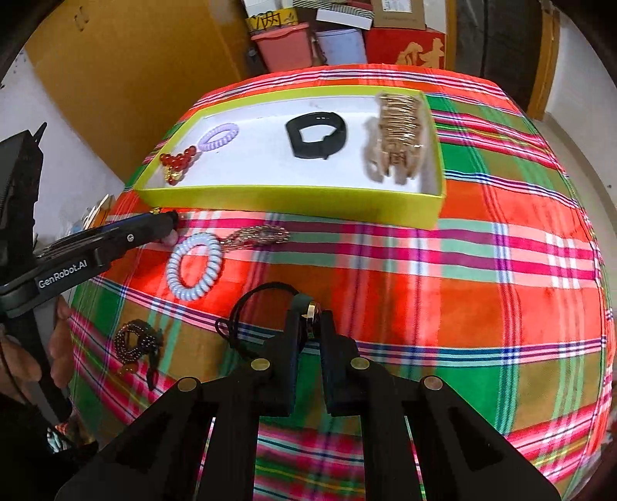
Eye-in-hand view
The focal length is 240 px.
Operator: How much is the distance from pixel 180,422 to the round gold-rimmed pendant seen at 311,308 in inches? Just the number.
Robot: 3.3
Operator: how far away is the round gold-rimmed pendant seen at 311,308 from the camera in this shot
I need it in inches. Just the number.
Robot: 4.7
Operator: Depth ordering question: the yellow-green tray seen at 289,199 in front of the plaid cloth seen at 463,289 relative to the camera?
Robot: no
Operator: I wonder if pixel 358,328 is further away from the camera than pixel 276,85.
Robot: no
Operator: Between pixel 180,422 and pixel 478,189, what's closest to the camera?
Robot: pixel 180,422
